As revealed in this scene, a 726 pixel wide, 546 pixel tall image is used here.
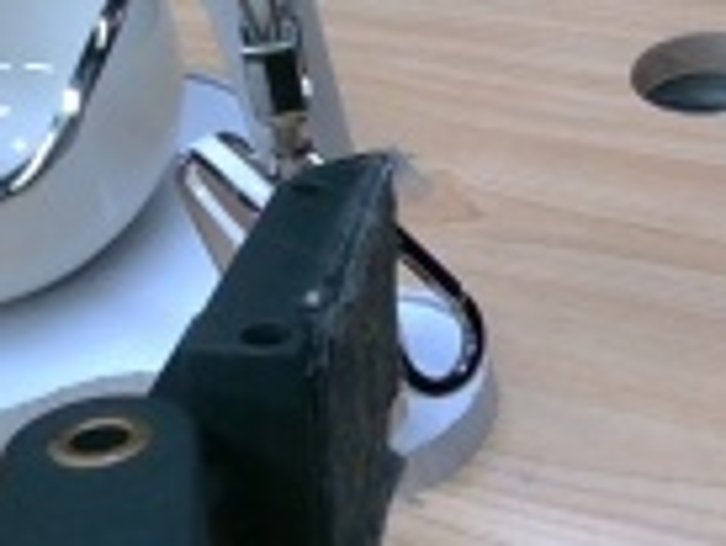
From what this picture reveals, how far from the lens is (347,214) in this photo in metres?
0.097

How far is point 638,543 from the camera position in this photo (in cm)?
25.6

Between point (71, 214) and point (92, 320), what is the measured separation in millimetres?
36

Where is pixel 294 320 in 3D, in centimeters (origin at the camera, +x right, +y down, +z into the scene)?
(-0.4, 0.3, 8.0)

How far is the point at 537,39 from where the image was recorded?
1.369ft

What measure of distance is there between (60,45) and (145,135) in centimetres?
6.6

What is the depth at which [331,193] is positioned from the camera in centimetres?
10.2

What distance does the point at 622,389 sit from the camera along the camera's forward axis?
11.37 inches

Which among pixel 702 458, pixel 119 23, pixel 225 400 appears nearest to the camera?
pixel 225 400

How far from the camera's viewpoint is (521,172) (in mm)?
362

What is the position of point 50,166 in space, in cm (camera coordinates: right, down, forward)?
(-7.6, -2.7, 29.7)

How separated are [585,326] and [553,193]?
0.058 m

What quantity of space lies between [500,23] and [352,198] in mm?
347

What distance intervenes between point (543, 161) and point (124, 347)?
0.139m

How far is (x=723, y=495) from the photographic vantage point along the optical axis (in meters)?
0.260

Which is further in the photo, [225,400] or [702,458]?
[702,458]

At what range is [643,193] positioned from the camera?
0.342 metres

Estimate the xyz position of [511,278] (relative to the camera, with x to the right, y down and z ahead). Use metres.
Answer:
(0.043, 0.001, 0.328)

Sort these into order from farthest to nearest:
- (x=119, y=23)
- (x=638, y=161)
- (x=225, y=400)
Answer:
1. (x=638, y=161)
2. (x=119, y=23)
3. (x=225, y=400)

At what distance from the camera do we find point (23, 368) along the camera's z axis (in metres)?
0.327

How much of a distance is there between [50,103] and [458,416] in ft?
0.579

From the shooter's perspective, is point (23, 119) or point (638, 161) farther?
point (23, 119)
